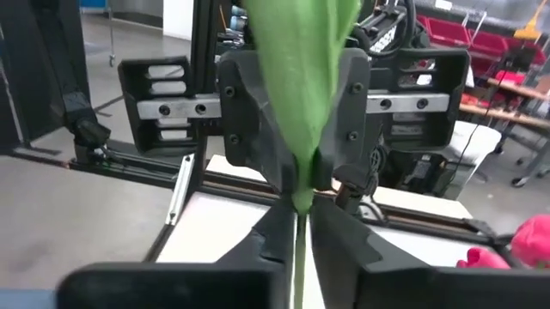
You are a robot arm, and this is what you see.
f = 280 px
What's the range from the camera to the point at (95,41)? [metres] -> 3.940 m
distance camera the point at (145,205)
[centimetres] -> 174.3 cm
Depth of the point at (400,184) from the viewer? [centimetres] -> 219.6 cm
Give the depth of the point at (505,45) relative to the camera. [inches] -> 140.7 in
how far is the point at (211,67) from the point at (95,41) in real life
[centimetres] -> 448.3 cm
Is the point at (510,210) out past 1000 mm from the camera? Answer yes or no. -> yes
